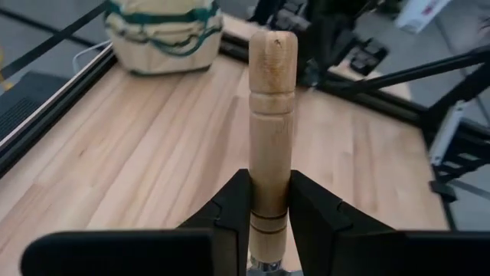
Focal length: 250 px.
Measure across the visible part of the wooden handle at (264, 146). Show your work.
True size ≈ 1.5 cm
Edge pixels: (250, 146), (291, 147)
Size in the image = √((291 - 250)² + (147 - 146)²) = 41 px
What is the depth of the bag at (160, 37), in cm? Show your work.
True size ≈ 19.5 cm
Edge pixels: (109, 37), (220, 37)
Size in the image = 220 - 109 = 111 px
Distance from the camera = focal length × true size / size in the image = 250 × 19.5 / 111 = 43.9 cm
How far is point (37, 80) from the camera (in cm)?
62.2
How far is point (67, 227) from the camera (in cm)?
31.7
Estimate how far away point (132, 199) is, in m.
0.357
